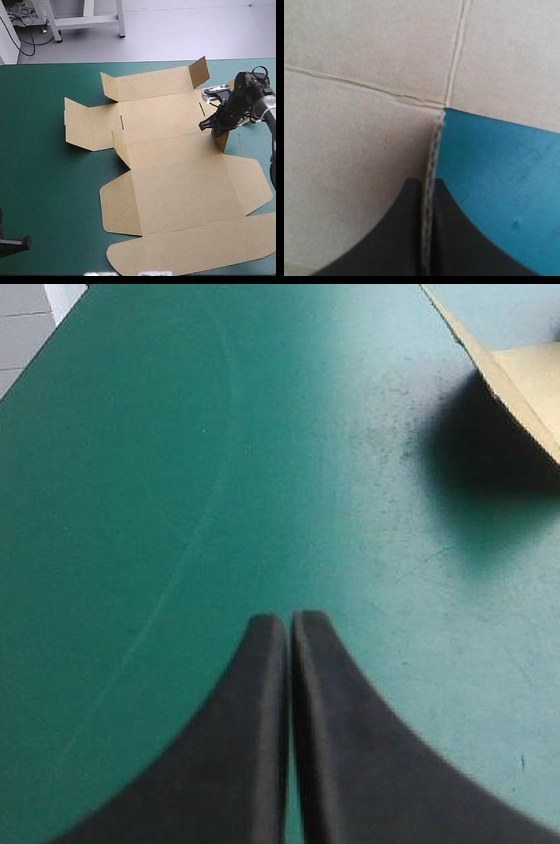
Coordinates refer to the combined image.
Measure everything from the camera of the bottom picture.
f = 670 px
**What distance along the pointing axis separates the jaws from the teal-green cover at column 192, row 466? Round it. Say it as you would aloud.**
Thirty-two centimetres

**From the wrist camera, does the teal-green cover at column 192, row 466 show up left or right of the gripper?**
Left

